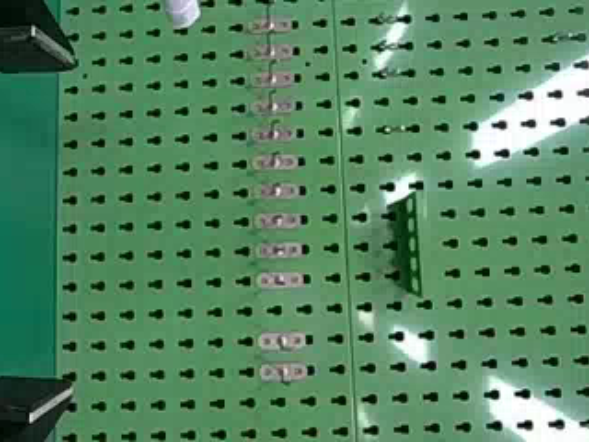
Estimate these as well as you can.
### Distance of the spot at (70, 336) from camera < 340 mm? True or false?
false

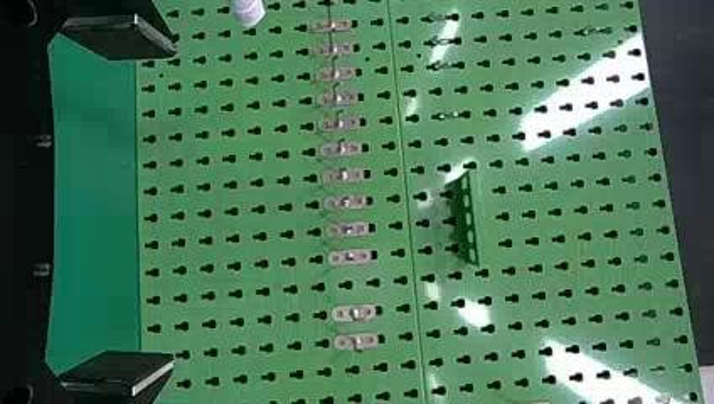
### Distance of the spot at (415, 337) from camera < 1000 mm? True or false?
true

